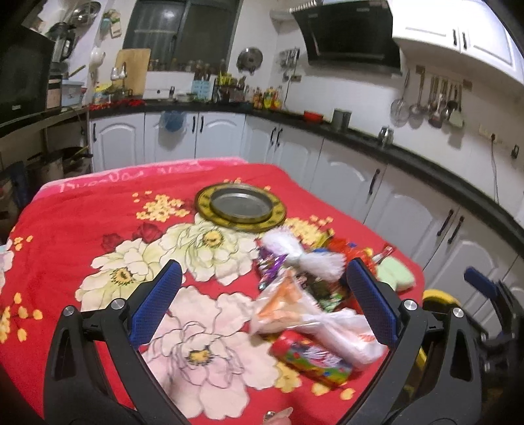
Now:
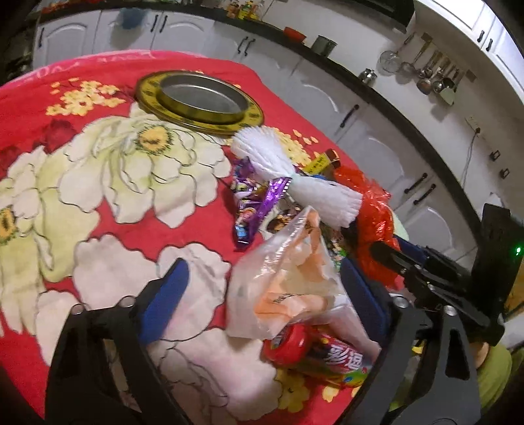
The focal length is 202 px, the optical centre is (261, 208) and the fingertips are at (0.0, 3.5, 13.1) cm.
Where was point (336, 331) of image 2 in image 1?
[318, 339]
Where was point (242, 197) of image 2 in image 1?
[263, 268]
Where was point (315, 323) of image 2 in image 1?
[302, 331]
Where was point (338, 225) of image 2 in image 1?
[332, 279]
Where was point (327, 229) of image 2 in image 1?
[324, 283]
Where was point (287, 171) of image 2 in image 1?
[296, 252]
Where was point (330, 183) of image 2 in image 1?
[319, 254]
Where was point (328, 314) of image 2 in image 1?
[309, 327]
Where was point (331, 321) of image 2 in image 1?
[314, 332]
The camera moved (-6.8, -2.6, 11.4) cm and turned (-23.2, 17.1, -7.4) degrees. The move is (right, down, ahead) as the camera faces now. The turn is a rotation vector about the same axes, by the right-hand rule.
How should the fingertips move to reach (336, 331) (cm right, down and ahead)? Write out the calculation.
In image 1: (318, 339)
Lens distortion: large, but it mostly cancels out here
Without the rotation = (318, 339) rotated by (23.2, -17.1, 7.4) degrees = (242, 242)
Shift in x = 242 - 336 = -94 px
Pixels from centre = 242 - 261 = -19 px
Depth = (focal length * move right - pixels from centre * move ahead) / shift = (202 * (-6.8) - (-19) * 11.4) / (-94) = (-1373.6 - (-216.6)) / (-94) = -1157 / (-94) = 12.3 cm
Right of the camera: about 5.6 cm
Down from the camera: about 9.3 cm
Offset = (right, down, depth) - fingertips = (5.6, 9.3, 12.3) - (0.0, 3.5, 13.1) = (5.6, 5.8, -0.8) cm
Between the fingers? no
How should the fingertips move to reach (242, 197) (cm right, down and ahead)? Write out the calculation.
In image 1: (263, 268)
Lens distortion: small
Without the rotation = (263, 268) rotated by (23.2, -17.1, 7.4) degrees = (199, 181)
Shift in x = 199 - 242 = -43 px
Pixels from centre = 199 - 261 = -62 px
Depth = (focal length * move right - pixels from centre * move ahead) / shift = (202 * (-6.8) - (-62) * 11.4) / (-43) = (-1373.6 - (-706.8)) / (-43) = -666.8 / (-43) = 15.5 cm
Right of the camera = (x - centre x) * depth / focal length = (242 - 261) * 15.5 / 202 = -1.5 cm
Down from the camera = (y - centre y) * depth / focal length = (197 - 208) * 15.5 / 202 = -0.8 cm
Offset = (right, down, depth) - fingertips = (-1.5, -0.8, 15.5) - (0.0, 3.5, 13.1) = (-1.5, -4.3, 2.4) cm
Between the fingers? no
